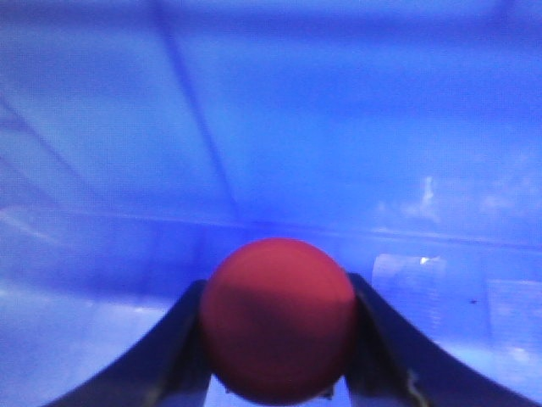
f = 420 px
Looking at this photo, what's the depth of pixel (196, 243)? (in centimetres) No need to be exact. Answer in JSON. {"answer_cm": 20}
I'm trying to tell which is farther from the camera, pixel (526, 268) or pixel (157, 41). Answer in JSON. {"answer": "pixel (526, 268)"}
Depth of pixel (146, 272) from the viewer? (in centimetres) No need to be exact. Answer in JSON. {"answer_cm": 20}
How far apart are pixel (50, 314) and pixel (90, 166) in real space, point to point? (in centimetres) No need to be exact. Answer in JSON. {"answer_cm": 8}
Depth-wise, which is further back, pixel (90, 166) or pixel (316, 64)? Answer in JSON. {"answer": "pixel (90, 166)"}
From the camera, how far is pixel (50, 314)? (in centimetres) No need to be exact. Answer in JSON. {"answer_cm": 19}
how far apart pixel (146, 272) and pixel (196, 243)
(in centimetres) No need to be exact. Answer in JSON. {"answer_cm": 3}
